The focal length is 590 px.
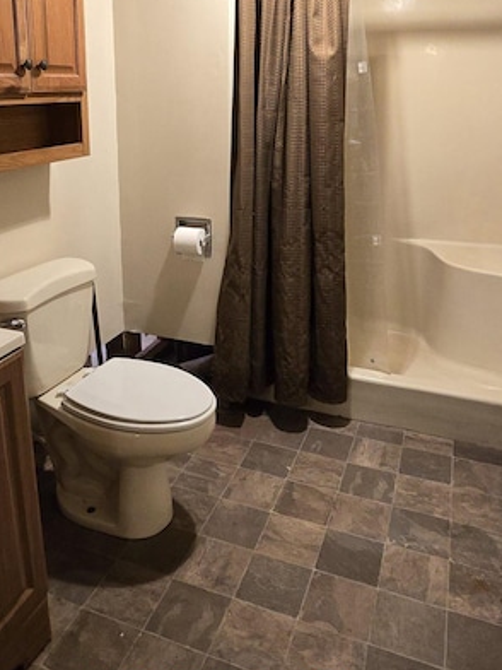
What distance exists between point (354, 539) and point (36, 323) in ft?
3.93

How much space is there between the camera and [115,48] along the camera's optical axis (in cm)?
219

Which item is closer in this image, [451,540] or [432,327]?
[451,540]

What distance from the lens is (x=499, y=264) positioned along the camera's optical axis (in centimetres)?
281

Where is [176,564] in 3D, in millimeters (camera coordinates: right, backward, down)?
(-230, -1892, 656)

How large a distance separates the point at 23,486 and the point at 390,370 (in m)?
1.72

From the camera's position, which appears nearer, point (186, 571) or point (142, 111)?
point (186, 571)

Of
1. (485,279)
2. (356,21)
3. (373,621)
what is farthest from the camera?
(485,279)

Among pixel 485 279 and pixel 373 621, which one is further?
pixel 485 279

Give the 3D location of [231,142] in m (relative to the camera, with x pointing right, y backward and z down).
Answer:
(-0.08, -2.24, -0.78)

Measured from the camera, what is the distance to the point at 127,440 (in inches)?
68.2

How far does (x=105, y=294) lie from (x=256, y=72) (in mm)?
1100

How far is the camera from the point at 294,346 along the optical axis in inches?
96.7

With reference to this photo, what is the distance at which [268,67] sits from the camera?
2.12 m

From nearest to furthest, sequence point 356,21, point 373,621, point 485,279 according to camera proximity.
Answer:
1. point 373,621
2. point 356,21
3. point 485,279

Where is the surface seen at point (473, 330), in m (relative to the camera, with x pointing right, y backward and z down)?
(0.98, -2.73, -0.05)

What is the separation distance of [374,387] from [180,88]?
4.80 ft

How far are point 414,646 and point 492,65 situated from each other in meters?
2.37

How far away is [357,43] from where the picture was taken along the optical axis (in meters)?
2.16

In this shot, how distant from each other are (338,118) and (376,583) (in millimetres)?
1550

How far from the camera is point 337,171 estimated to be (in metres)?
2.23

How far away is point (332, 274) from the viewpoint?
7.77 ft

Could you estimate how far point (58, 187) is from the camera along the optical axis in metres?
2.04
